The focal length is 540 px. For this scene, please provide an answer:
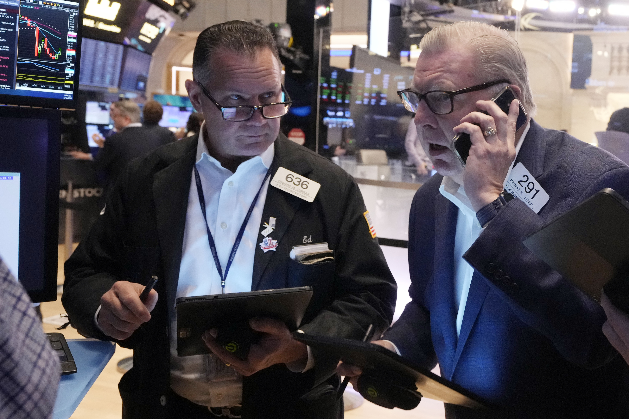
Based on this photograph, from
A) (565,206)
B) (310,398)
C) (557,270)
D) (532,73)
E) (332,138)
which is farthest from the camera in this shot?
(332,138)

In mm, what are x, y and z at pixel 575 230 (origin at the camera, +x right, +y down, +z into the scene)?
(435, 35, 898)

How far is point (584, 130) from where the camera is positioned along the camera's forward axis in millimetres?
4352

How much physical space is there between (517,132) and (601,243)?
1.96 ft

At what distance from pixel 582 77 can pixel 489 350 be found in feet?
12.3

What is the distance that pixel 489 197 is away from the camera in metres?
1.23

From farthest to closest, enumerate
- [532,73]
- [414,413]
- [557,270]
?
[532,73] → [414,413] → [557,270]

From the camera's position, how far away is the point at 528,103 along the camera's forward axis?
1.49 metres

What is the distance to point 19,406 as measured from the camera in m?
0.56

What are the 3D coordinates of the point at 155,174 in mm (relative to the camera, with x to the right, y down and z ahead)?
(-525, -116, 1776)

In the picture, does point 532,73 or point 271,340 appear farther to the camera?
point 532,73

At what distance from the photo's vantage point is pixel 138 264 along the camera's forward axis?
1698 mm

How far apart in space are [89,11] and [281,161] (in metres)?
5.54

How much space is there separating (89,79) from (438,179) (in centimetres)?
711

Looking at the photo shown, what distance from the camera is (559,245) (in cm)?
95

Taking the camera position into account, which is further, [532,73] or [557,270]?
[532,73]

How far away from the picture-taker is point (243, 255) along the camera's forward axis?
5.43ft

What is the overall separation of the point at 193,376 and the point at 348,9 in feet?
15.4

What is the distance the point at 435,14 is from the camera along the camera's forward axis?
486 centimetres

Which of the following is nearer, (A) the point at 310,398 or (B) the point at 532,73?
(A) the point at 310,398

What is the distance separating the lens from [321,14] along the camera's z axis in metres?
5.00

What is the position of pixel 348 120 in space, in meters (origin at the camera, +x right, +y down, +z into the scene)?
(0.33, -0.85, 5.13)

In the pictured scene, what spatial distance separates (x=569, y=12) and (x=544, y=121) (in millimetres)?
882
